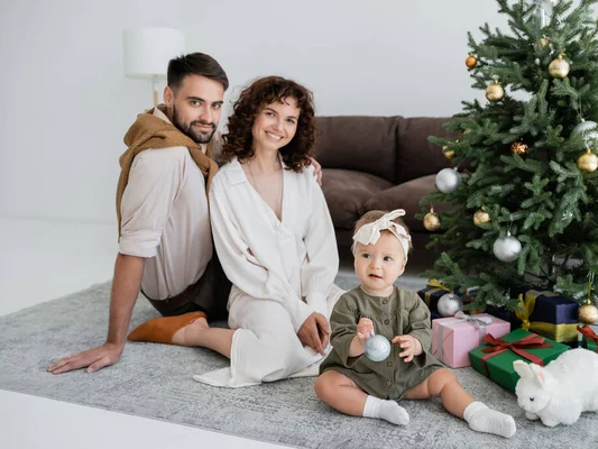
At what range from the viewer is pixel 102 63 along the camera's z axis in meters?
5.73

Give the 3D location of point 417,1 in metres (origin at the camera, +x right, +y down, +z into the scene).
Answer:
(0.89, -1.67, 4.67)

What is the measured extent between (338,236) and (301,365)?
1.74 m

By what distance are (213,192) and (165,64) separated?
2829 mm

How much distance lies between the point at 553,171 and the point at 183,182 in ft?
4.55

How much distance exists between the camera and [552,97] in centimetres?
233

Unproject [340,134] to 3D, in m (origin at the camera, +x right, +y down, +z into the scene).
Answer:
(0.30, -0.65, 4.49)

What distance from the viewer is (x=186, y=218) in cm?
246

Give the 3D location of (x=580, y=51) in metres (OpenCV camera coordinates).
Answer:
(1.06, -0.65, 2.33)

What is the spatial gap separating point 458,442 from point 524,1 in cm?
172

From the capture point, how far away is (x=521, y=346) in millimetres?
2118

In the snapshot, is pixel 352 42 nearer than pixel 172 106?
No

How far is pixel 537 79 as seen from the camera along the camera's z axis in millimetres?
2346

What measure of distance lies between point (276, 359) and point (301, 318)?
0.72 ft

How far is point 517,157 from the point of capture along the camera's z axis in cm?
225

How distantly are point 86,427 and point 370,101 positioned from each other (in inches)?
146

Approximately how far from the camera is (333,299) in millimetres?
2444

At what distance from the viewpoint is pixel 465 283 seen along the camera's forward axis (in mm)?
2370

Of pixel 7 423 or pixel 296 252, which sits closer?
pixel 7 423

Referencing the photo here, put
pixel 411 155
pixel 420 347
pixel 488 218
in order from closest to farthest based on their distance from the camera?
pixel 420 347 → pixel 488 218 → pixel 411 155

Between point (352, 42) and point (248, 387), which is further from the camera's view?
point (352, 42)

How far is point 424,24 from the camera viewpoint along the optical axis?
4670 mm

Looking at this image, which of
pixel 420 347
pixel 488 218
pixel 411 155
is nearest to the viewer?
pixel 420 347
